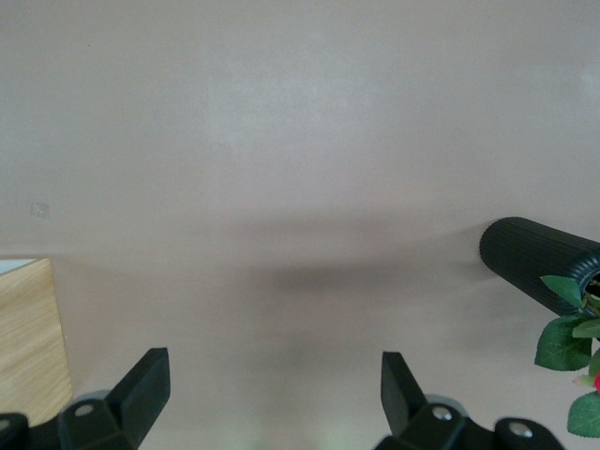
Question: distance from fingertips to the black ribbed cylinder at column 534, row 258? In mm, please.
Answer: Approximately 403 mm.

